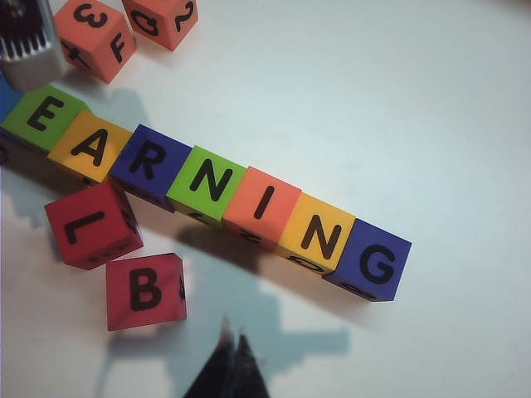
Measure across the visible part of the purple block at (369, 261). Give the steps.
Real size: about 4.9 cm
Opposite edges: (343, 249), (400, 276)
Apparent size = sqrt((400 - 343)^2 + (276 - 249)^2) = 63 px
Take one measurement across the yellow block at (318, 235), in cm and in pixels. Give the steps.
Real size: about 4.9 cm
Opposite edges: (288, 222), (343, 247)
Apparent size = sqrt((343 - 288)^2 + (247 - 222)^2) = 60 px
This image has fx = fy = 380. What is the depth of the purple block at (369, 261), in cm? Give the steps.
Depth = focal length * real size / apparent size = 380 * 4.9 / 63 = 29.6 cm
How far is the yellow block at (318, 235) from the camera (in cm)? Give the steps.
Depth = focal length * real size / apparent size = 380 * 4.9 / 60 = 31.0 cm
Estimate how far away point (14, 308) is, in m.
0.32
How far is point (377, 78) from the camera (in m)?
0.41
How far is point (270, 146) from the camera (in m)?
0.38
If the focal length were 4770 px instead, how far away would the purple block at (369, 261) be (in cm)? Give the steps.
Depth = focal length * real size / apparent size = 4770 * 4.9 / 63 = 371.0 cm
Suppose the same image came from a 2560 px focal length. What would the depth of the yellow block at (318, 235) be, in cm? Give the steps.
Depth = focal length * real size / apparent size = 2560 * 4.9 / 60 = 209.1 cm
